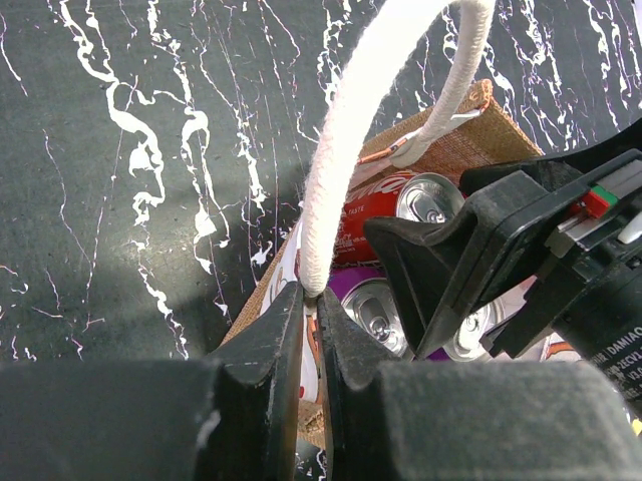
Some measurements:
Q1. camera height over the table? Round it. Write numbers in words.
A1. twenty-nine centimetres

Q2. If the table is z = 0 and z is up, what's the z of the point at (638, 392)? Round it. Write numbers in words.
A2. twenty-one centimetres

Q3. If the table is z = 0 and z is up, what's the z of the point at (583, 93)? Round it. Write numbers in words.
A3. zero centimetres

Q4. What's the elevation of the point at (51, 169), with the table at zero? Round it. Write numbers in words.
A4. zero centimetres

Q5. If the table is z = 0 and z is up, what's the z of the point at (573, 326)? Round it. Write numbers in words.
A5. twenty centimetres

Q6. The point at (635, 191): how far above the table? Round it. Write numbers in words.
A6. twenty-three centimetres

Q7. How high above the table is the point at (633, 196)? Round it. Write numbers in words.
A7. twenty-three centimetres

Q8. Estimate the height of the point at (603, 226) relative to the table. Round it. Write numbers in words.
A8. twenty-two centimetres

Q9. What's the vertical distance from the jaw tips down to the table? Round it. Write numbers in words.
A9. fifteen centimetres

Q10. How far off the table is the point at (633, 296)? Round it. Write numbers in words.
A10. twenty-two centimetres

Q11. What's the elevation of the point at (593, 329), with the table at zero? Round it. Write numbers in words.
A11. twenty-one centimetres

